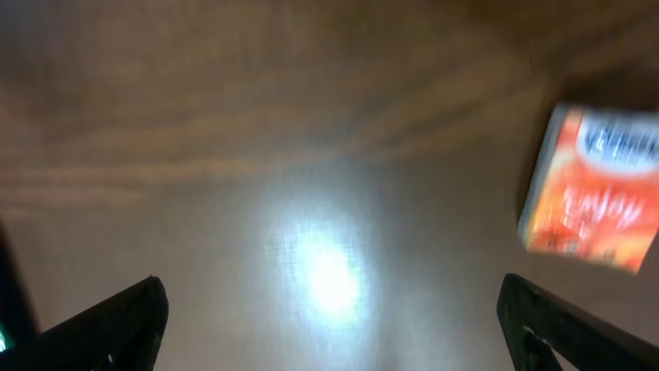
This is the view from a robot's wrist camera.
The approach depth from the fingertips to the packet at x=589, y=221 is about 6.4 centimeters.
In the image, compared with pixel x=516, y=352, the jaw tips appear higher.
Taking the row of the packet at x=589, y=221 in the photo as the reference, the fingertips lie below it.
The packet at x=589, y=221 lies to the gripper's right.
